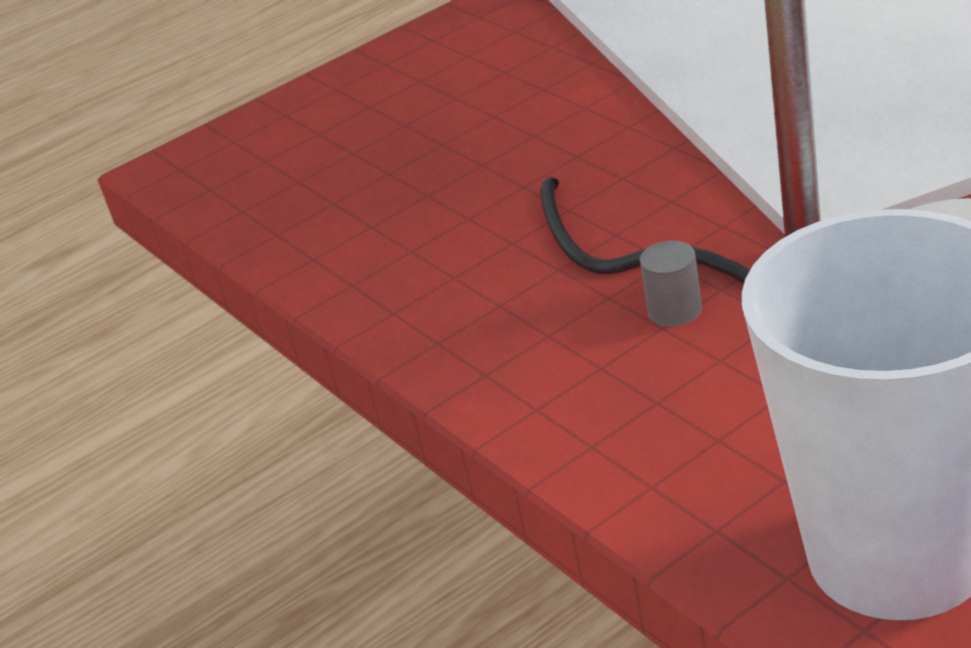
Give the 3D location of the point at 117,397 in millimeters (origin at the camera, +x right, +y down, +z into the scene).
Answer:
(-393, 78, 1699)

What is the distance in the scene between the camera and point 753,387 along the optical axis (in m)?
0.539

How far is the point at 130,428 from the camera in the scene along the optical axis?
1.650m

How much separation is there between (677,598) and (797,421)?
84 mm

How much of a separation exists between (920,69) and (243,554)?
94.4 cm

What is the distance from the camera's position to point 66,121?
2.259m

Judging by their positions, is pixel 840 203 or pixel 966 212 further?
pixel 840 203

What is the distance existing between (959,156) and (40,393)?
130.7cm

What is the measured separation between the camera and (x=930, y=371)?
1.253 feet

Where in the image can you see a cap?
(670, 283)

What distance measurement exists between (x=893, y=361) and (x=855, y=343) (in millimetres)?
13

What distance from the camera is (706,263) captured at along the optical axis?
0.597 metres

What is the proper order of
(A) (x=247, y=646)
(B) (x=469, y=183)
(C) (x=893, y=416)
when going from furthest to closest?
(A) (x=247, y=646)
(B) (x=469, y=183)
(C) (x=893, y=416)

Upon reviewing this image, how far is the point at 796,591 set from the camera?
0.463 meters

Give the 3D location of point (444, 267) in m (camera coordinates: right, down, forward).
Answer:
(-0.016, -0.022, 0.633)

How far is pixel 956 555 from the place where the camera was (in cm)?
43.2

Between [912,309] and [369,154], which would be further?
[369,154]

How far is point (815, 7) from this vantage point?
28.96 inches
